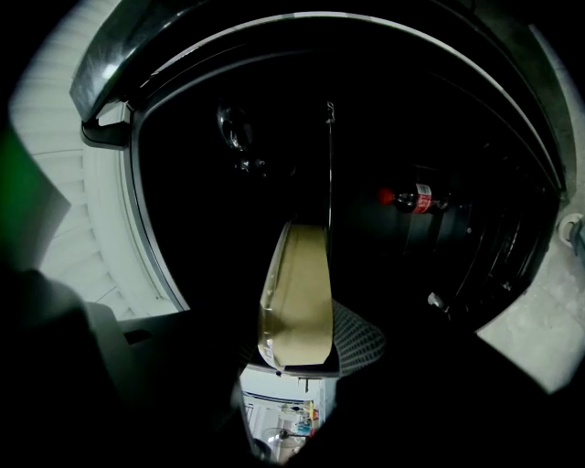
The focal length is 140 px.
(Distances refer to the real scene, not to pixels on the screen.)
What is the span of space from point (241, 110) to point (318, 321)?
16.3 centimetres

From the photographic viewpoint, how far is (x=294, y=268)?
0.107m

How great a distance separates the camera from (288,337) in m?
0.077

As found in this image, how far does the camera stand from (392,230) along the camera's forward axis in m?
0.345

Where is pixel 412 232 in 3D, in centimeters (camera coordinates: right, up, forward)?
(35.0, -0.3, 33.8)

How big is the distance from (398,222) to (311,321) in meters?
0.383

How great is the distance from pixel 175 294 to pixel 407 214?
1.636ft

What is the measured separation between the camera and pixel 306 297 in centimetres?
9.5

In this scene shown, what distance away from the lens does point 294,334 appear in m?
0.077

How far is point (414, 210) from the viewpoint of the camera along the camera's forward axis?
0.201 meters

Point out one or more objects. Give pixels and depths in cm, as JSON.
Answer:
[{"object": "cola bottle", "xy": [413, 198], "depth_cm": 19.3}]

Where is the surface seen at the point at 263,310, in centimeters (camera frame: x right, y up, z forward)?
(-2.1, -5.3, 8.4)

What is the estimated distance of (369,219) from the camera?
34.2cm

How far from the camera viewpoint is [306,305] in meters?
0.090

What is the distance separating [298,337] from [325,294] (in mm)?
36
